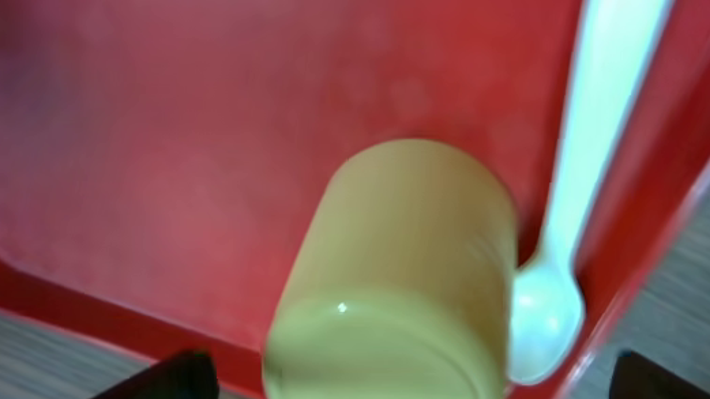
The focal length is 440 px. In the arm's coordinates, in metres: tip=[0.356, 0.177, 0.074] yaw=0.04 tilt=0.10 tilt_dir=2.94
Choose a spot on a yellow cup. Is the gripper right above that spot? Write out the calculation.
Yellow cup: pixel (383, 368)
Going straight down, the gripper lands at: (410, 347)
Error right in the picture ≈ -0.006 m
Error up in the picture ≈ -0.007 m
Picture right, in the arm's axes = (cos(yaw), sin(yaw)) = (cos(0.04), sin(0.04)) = (0.999, 0.040)
Picture up, in the arm's axes = (-sin(yaw), cos(yaw)) = (-0.040, 0.999)
Move = error right × picture right + error up × picture up = -0.006 × (0.999, 0.040) + (-0.007) × (-0.040, 0.999) = (-0.006, -0.007) m
Target = tip + move = (0.356, 0.177) + (-0.006, -0.007) = (0.350, 0.170) m
Distance to move = √((-0.006)² + (-0.007)²) = 0.009 m
Lined up (within 0.02 m)? 0.009 < 0.02, so yes
